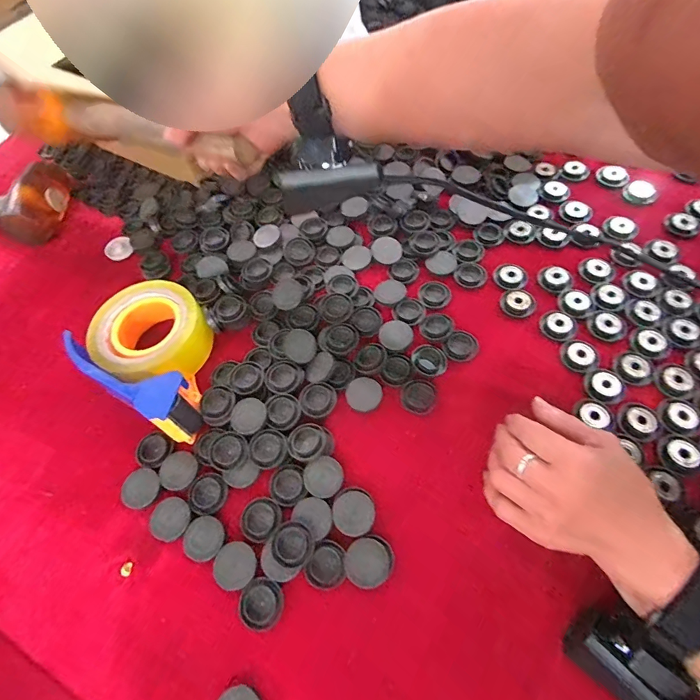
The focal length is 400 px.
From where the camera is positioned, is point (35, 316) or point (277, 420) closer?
point (277, 420)

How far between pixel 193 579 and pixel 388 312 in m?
0.286

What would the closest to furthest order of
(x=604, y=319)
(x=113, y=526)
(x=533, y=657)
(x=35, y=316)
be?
(x=533, y=657) < (x=113, y=526) < (x=604, y=319) < (x=35, y=316)

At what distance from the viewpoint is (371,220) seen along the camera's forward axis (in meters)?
0.474

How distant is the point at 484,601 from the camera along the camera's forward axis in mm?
292

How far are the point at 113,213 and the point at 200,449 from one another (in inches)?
14.50

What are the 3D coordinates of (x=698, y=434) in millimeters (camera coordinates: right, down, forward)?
(287, 70, 333)

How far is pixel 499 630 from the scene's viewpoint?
11.24 inches

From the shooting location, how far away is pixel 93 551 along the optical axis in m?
0.335

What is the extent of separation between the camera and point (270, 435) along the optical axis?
35.3 centimetres

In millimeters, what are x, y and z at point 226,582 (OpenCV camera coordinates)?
(-94, 177, 308)

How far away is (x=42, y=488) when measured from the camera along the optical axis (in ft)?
1.233

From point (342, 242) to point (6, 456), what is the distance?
15.89 inches

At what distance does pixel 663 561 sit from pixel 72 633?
413 mm

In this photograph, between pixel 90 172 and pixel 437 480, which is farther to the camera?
pixel 90 172

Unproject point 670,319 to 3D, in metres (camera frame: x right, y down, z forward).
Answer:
(0.302, -0.029, 0.382)

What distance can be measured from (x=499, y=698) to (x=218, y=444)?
0.915ft

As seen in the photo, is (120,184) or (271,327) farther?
(120,184)

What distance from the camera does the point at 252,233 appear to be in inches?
18.70

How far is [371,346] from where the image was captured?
392 millimetres

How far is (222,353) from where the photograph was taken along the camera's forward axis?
1.343 ft

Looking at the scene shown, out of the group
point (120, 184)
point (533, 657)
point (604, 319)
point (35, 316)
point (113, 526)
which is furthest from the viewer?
point (120, 184)

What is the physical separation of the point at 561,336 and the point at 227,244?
14.70 inches
